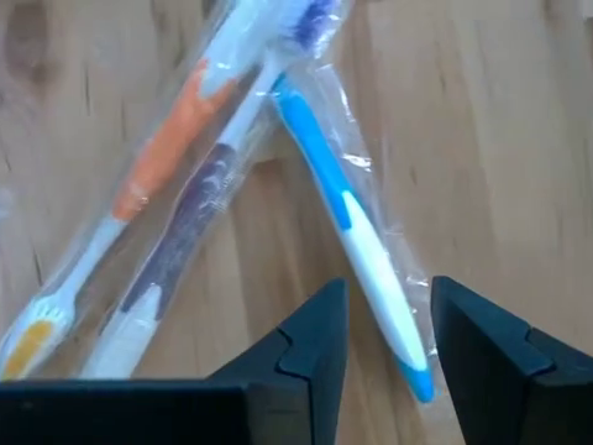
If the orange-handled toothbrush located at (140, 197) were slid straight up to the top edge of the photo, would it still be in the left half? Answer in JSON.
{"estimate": "yes"}
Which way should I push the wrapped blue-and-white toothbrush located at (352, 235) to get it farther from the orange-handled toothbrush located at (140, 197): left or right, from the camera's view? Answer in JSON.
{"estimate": "right"}
